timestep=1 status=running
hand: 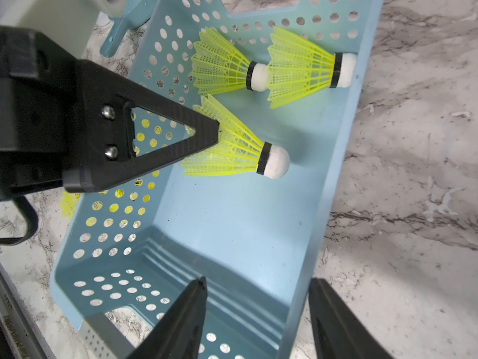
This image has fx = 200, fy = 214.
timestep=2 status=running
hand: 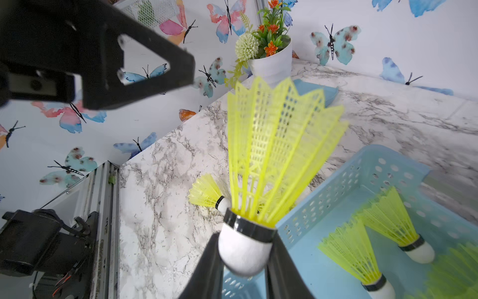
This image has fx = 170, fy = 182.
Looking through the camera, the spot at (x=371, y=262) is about 19.0 cm away.
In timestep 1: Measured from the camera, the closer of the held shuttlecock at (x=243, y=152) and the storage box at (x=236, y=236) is the held shuttlecock.
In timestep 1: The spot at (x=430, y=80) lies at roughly 15.4 cm from the camera.
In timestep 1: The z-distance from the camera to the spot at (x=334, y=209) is 16.9 cm.
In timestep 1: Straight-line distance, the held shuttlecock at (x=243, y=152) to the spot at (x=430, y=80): 16.3 cm.
